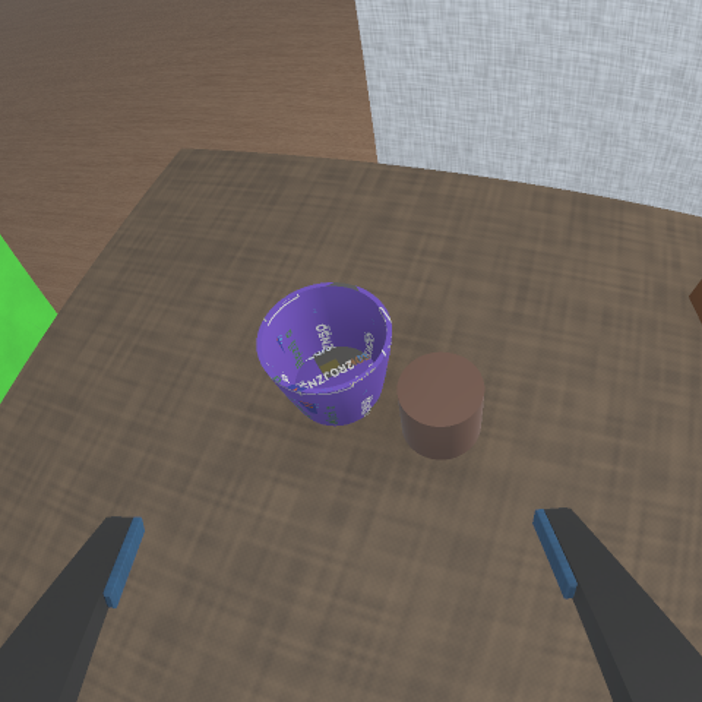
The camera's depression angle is 54°.
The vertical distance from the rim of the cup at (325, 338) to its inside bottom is 3 cm.
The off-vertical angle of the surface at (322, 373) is 90°.
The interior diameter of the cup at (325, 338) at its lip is 5 cm.
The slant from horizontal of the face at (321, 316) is 79°.
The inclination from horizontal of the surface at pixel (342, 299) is 81°.
